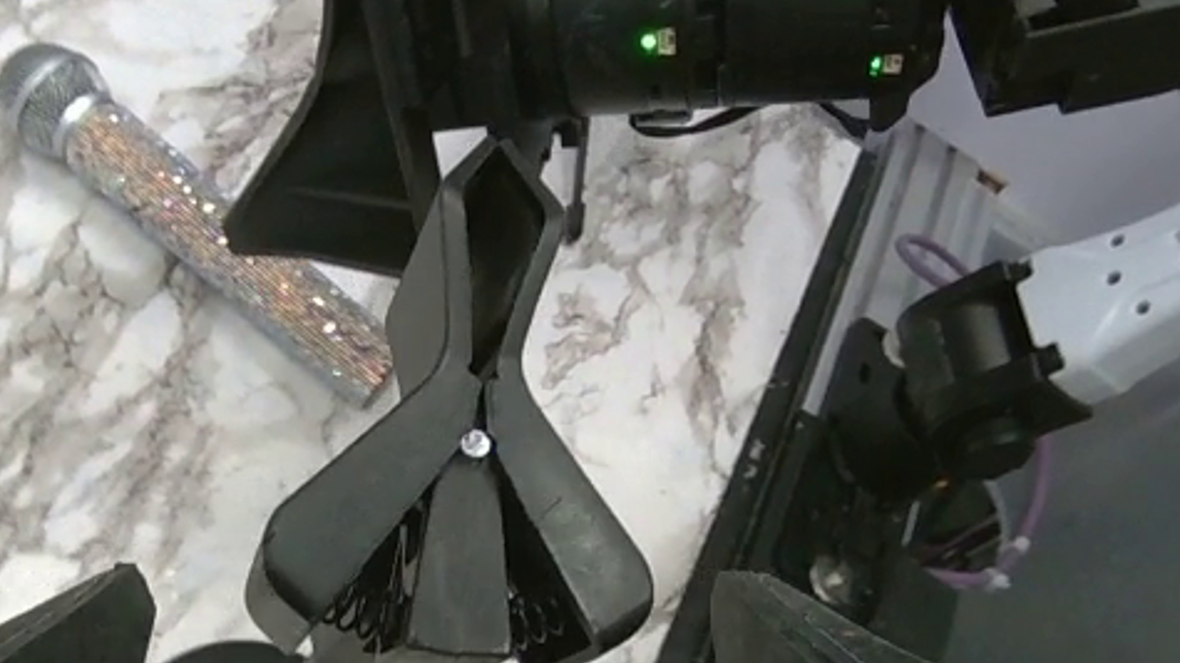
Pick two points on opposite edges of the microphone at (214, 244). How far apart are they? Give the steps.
True size ~ 23.4 cm
Endpoints: (8, 58), (376, 391)
Apparent size = sqrt((376 - 8)**2 + (391 - 58)**2) = 496 px
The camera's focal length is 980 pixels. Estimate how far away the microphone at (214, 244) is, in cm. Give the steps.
Depth = focal length * true size / apparent size = 980 * 23.4 / 496 = 46.2 cm
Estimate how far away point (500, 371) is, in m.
0.133
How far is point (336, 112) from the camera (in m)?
0.270
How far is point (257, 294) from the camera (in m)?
0.461
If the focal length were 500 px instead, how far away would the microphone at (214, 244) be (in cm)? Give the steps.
Depth = focal length * true size / apparent size = 500 * 23.4 / 496 = 23.6 cm
